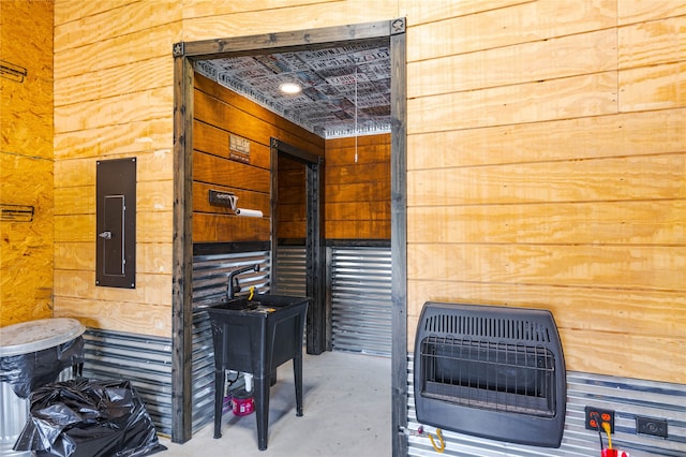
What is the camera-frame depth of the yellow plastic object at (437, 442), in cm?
167.8
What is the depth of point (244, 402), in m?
2.693
